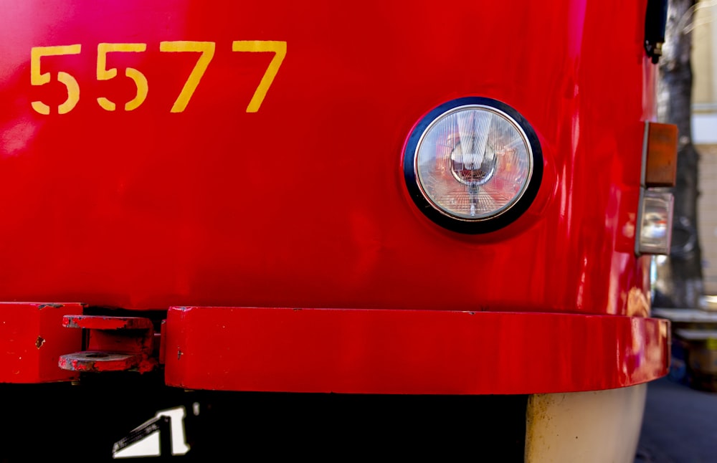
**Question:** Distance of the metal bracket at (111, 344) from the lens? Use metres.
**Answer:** roughly 1.446 m

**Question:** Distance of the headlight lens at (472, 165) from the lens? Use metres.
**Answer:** roughly 1.450 m

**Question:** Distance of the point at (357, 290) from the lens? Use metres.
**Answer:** roughly 1.504 m

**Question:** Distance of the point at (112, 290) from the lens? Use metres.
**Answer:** roughly 1.532 m

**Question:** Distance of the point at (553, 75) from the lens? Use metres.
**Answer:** roughly 1.528 m

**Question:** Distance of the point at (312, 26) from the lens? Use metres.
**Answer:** roughly 1.526 m

